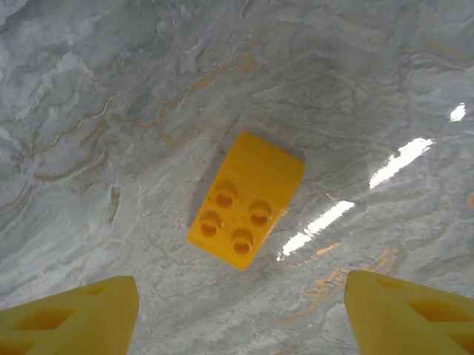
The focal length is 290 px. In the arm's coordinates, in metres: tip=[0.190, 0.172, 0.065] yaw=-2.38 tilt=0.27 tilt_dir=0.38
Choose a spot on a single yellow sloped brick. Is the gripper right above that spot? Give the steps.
Single yellow sloped brick: pixel (246, 200)
Where the gripper would land: (259, 235)
Gap right in the image ≈ -0.006 m
Gap up in the image ≈ 0.015 m
Image right, in the arm's axes = (cos(yaw), sin(yaw)) = (cos(-2.38), sin(-2.38)) = (-0.724, -0.690)
Image up, in the arm's axes = (-sin(yaw), cos(yaw)) = (0.690, -0.724)
Move = gap right × image right + gap up × image up = -0.006 × (-0.724, -0.690) + 0.015 × (0.690, -0.724) = (0.015, -0.007) m
New position = tip + move = (0.190, 0.172) + (0.015, -0.007) = (0.205, 0.165) m
Length of the move = √(0.015² + (-0.007)²) = 0.017 m
Lined up (within 0.02 m)? 0.017 < 0.02, so yes
